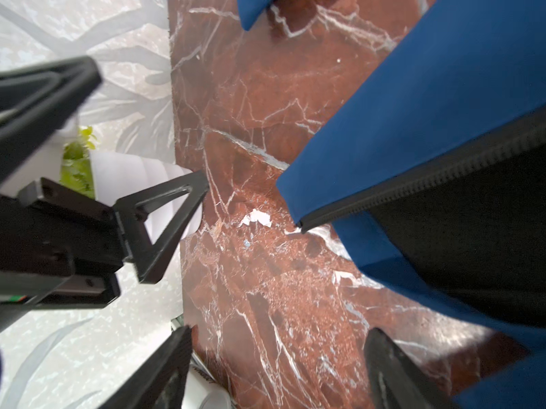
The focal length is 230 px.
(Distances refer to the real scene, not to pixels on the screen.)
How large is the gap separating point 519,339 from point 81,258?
222 millimetres

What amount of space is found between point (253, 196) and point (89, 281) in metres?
0.14

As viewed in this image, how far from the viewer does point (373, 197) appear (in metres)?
0.09

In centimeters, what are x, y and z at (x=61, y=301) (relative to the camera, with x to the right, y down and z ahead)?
(-11.6, 4.9, 12.6)

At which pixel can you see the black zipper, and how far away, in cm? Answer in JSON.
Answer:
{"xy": [453, 169], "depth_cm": 7.0}

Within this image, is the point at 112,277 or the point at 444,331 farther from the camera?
the point at 112,277

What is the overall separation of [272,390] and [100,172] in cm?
26.7

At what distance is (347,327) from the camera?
6.26 inches

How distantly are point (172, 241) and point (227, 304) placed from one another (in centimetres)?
15.6

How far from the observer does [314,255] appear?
176 mm

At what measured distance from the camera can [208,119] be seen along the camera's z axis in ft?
0.94

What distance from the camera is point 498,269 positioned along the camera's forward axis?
0.10 meters

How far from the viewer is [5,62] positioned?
299 millimetres

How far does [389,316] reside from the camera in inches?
5.37

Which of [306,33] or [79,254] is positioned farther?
[306,33]

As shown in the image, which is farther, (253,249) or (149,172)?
(149,172)

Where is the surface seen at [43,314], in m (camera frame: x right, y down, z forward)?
(-0.341, 0.154, 0.344)

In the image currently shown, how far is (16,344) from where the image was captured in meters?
0.33
